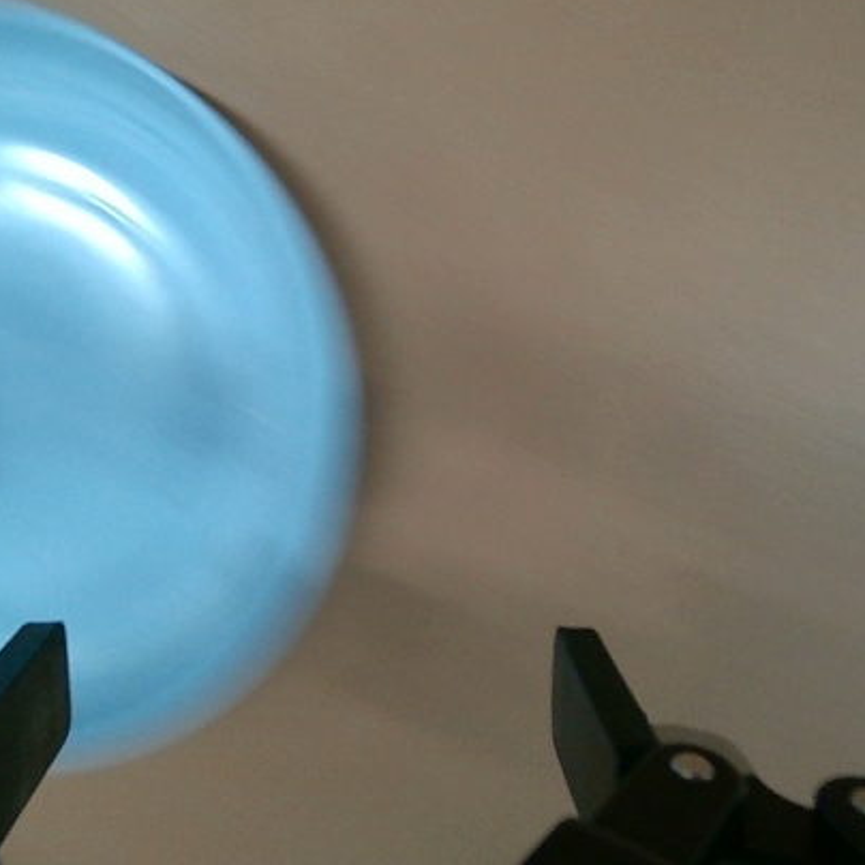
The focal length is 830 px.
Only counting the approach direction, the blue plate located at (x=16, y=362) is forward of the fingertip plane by 2.7 in.
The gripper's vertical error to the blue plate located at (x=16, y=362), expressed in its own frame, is 2.2 in up.
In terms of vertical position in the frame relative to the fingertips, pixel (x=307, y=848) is further down.
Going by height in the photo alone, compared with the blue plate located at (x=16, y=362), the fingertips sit lower.
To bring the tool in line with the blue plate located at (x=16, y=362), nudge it left.
